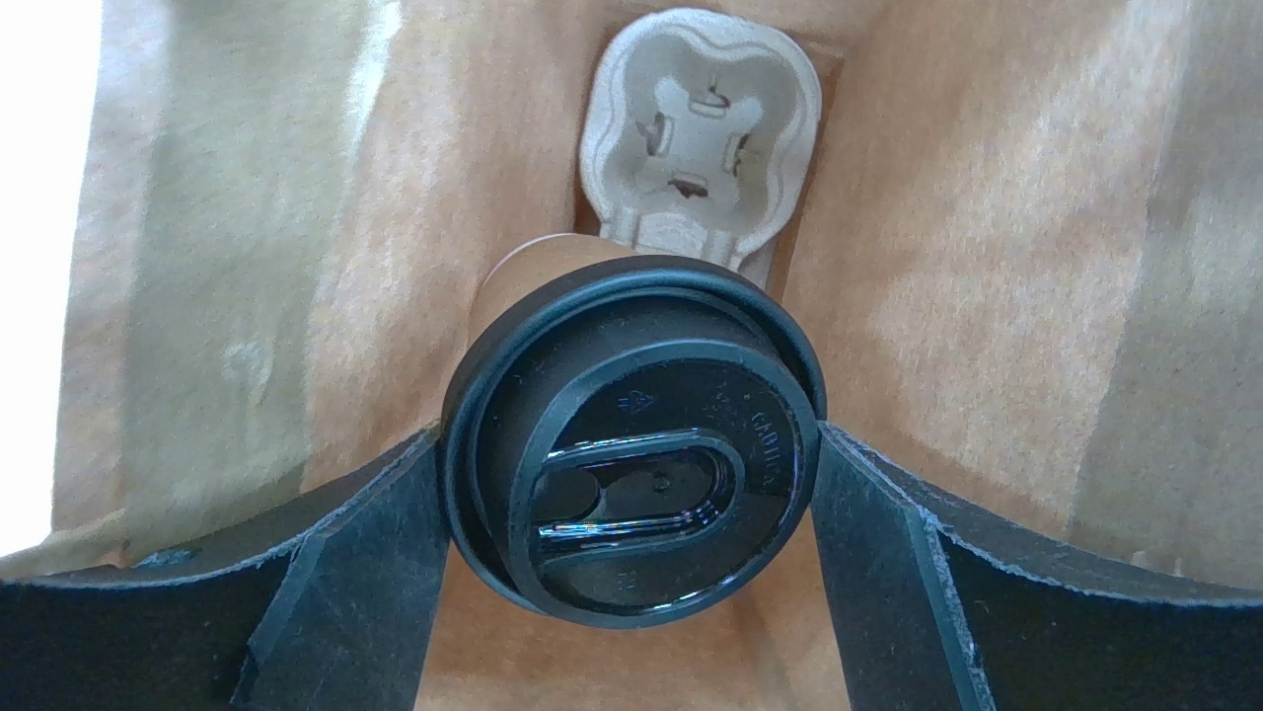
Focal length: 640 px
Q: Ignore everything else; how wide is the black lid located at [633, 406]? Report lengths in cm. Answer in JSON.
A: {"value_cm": 7.5}
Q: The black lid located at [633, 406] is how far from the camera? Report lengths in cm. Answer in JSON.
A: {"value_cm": 12.0}
